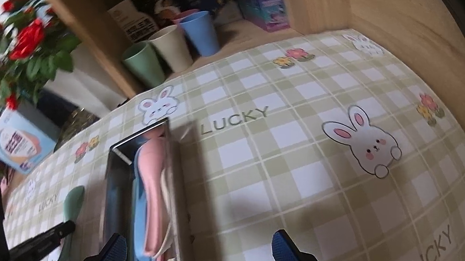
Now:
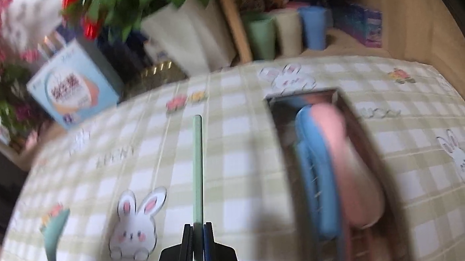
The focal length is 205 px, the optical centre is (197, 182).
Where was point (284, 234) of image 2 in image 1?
hidden
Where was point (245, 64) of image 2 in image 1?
[132, 98]
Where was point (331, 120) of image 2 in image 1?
[147, 157]
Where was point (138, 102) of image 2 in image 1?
[62, 150]
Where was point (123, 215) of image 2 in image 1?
hidden
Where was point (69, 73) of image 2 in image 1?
[13, 132]
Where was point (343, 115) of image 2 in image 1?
[160, 149]
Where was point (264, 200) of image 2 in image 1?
hidden
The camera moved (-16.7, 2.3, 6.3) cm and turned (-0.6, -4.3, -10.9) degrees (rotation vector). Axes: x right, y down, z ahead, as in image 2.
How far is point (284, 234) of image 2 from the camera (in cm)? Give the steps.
Match in image 1: hidden, so can't triangulate
Depth ≈ 16.6 cm
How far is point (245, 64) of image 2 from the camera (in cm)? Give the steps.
Match in image 1: (132, 98)
Lens distortion: too large to triangulate
Depth ≈ 34.3 cm
